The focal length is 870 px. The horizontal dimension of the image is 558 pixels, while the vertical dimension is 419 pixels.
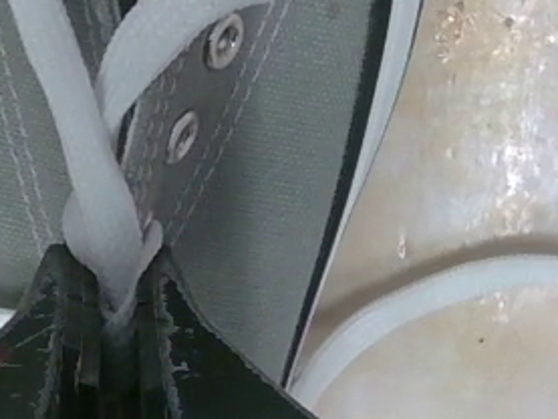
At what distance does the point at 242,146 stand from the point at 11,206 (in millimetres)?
41

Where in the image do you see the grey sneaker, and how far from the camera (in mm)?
(178, 61), 124 mm

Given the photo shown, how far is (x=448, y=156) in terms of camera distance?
0.199 meters

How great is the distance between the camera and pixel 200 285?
5.85 inches

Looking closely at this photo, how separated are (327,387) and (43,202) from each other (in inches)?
3.90

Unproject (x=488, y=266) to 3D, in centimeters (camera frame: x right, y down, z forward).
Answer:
(4.6, 1.2, 20.5)

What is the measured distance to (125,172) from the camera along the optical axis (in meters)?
0.127

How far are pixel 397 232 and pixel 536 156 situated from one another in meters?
0.034

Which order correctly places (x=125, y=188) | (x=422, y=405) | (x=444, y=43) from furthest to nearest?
(x=422, y=405) → (x=444, y=43) → (x=125, y=188)

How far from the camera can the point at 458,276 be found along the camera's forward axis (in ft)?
0.676

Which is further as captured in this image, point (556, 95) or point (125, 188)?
point (556, 95)

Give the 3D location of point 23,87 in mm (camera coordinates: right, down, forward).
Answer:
(-41, -20, 135)

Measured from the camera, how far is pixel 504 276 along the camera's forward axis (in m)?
0.206

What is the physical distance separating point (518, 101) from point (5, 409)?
14.6 cm

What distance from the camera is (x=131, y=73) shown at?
121mm

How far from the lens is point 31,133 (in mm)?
137

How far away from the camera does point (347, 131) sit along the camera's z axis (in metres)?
0.149
